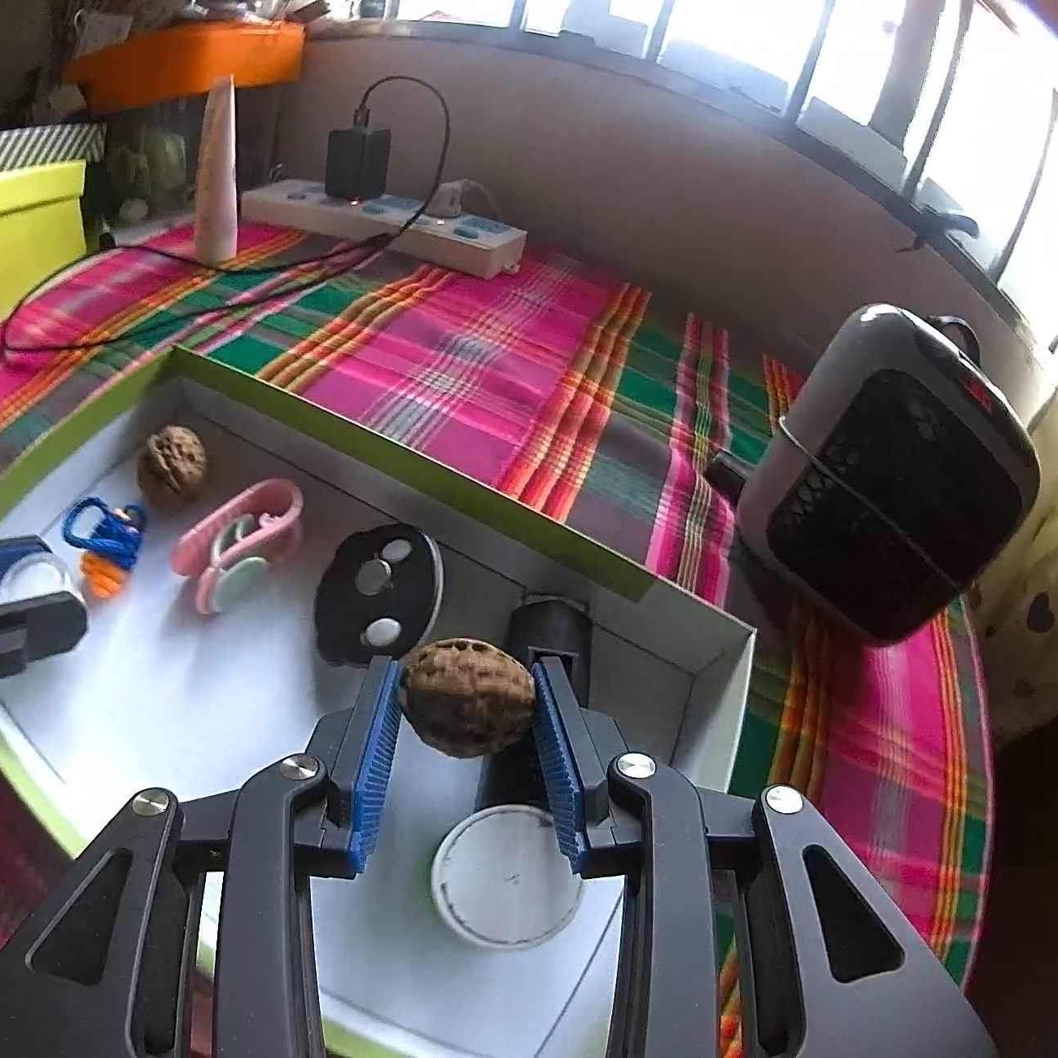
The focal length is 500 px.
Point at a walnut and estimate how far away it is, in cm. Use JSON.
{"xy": [468, 706], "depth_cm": 10.2}
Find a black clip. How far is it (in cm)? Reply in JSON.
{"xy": [549, 631], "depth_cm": 13.8}
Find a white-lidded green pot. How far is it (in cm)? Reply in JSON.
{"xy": [505, 882], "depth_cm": 8.8}
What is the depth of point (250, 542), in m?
0.143
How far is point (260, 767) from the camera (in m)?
0.122
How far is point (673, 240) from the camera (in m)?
0.381
